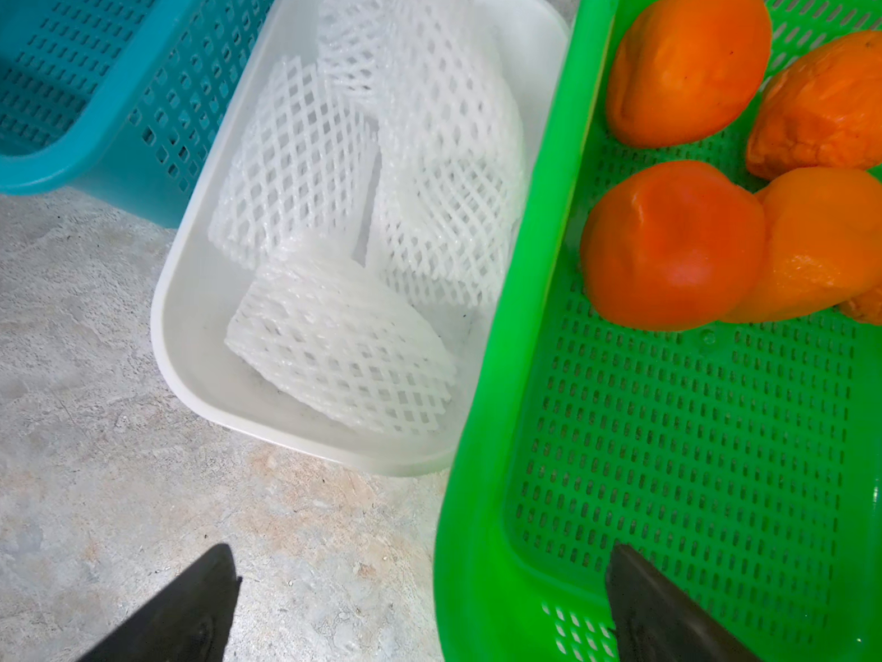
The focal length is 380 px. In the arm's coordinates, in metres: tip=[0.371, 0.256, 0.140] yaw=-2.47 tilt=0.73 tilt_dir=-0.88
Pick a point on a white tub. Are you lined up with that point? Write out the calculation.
White tub: at (172, 315)
Spot straight below the gripper: (420, 502)
Error right in the picture: about -0.112 m
Error up in the picture: about 0.079 m
Picture right, in the arm's axes = (cos(yaw), sin(yaw)) = (cos(-2.47), sin(-2.47)) = (-0.783, -0.622)
Picture up, in the arm's axes = (-sin(yaw), cos(yaw)) = (0.622, -0.783)
Move = error right * picture right + error up * picture up = -0.112 * (-0.783, -0.622) + 0.079 * (0.622, -0.783) = (0.137, 0.008) m
New position = tip + move = (0.371, 0.256) + (0.137, 0.008) = (0.508, 0.264) m
Length of the move = sqrt(0.137^2 + 0.008^2) = 0.137 m
Lined up (within 0.02 m)? 0.137 >= 0.02, so no
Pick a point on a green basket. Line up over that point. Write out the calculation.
Green basket: at (680, 455)
Spot straight below the gripper: (420, 502)
Error right in the picture: about 0.148 m
Error up in the picture: about 0.025 m
Picture right, in the arm's axes = (cos(yaw), sin(yaw)) = (cos(-2.47), sin(-2.47)) = (-0.783, -0.622)
Picture up, in the arm's axes = (-sin(yaw), cos(yaw)) = (0.622, -0.783)
Move = error right * picture right + error up * picture up = 0.148 * (-0.783, -0.622) + 0.025 * (0.622, -0.783) = (-0.100, -0.112) m
New position = tip + move = (0.371, 0.256) + (-0.100, -0.112) = (0.271, 0.144) m
Length of the move = sqrt((-0.100)^2 + (-0.112)^2) = 0.150 m
Lined up already (within 0.02 m)? 0.150 >= 0.02, so no
